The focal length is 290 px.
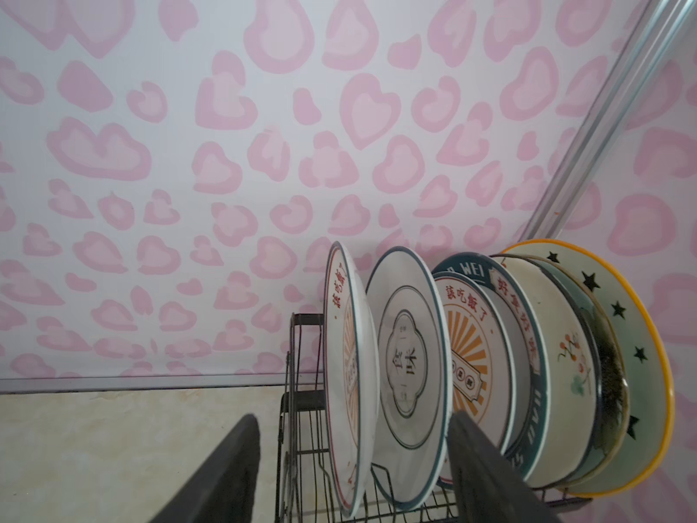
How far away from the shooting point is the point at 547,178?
0.43 metres

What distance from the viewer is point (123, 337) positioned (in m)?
0.48

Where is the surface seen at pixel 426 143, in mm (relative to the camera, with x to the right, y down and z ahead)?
(101, -144, 380)

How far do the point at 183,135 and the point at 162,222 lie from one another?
0.12 meters

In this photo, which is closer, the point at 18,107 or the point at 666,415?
the point at 666,415

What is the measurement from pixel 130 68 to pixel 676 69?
1.918 ft

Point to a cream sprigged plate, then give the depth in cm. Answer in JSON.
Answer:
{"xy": [570, 362], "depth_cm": 22.6}

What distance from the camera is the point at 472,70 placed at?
34.1cm

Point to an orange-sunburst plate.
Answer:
(348, 376)

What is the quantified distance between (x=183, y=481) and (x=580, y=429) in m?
0.48

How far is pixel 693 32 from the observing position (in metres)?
0.31

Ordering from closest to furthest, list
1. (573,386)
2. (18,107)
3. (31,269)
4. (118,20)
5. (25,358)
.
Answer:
(573,386)
(118,20)
(18,107)
(31,269)
(25,358)

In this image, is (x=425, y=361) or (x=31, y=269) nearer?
(x=425, y=361)

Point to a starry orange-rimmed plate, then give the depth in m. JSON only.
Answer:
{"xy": [633, 344], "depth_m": 0.216}

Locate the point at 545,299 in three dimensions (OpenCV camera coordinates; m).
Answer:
(0.169, 0.030, 0.248)

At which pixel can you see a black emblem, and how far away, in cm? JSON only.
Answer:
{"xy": [407, 362], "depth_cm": 26.5}

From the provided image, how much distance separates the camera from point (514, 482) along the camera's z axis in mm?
64

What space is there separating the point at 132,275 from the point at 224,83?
0.947 feet

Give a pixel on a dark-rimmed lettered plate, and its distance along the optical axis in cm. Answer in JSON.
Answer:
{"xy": [520, 326], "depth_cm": 22.9}

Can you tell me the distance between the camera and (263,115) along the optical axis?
342 millimetres

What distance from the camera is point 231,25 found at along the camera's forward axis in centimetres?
29.6

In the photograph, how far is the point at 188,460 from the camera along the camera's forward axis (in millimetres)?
434

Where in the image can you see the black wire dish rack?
(302,362)
